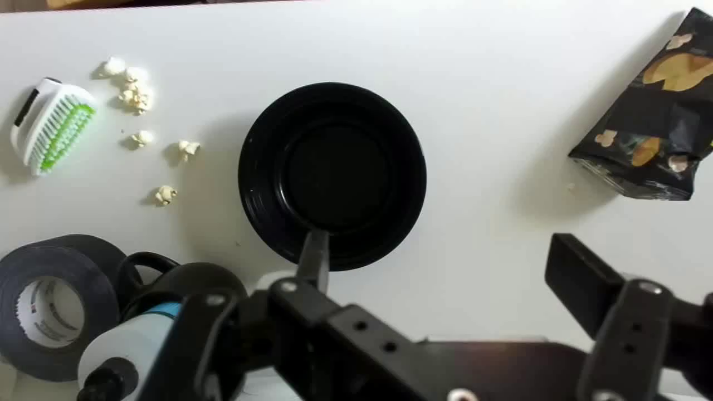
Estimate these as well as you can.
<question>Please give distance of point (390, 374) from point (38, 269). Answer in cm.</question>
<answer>About 49.6 cm, straight-line.</answer>
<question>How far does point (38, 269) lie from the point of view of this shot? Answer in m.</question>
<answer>0.431 m.</answer>
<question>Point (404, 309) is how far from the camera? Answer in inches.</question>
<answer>I'd estimate 17.9 in.</answer>
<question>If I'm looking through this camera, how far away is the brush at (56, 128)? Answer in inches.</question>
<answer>16.7 in from the camera.</answer>
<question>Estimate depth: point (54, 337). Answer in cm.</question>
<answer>Depth: 45.8 cm.</answer>
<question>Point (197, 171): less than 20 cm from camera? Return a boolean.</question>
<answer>False</answer>
